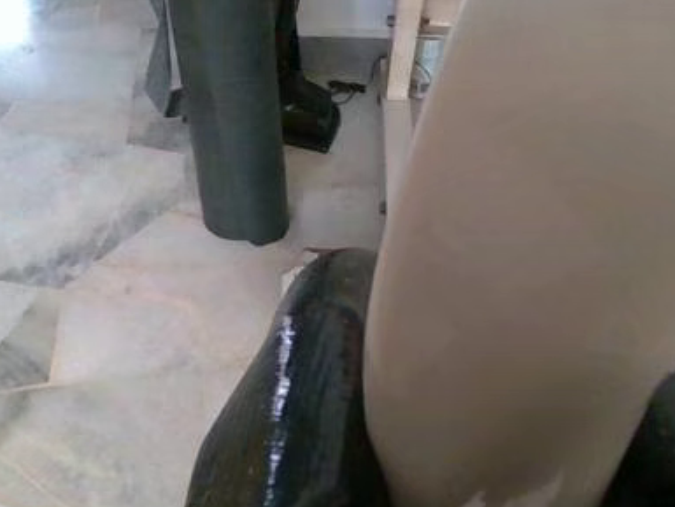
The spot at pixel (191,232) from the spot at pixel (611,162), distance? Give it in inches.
Around 41.0 in.
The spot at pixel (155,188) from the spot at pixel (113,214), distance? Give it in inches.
Around 3.2 in.
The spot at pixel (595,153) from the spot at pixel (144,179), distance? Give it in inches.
Around 45.0 in.
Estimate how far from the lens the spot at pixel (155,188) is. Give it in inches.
Around 45.5 in.
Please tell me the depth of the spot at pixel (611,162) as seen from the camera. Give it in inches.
Around 3.1 in.
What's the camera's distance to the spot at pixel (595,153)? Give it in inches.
Around 3.2 in.
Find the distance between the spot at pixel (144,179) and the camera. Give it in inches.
Around 46.0 in.
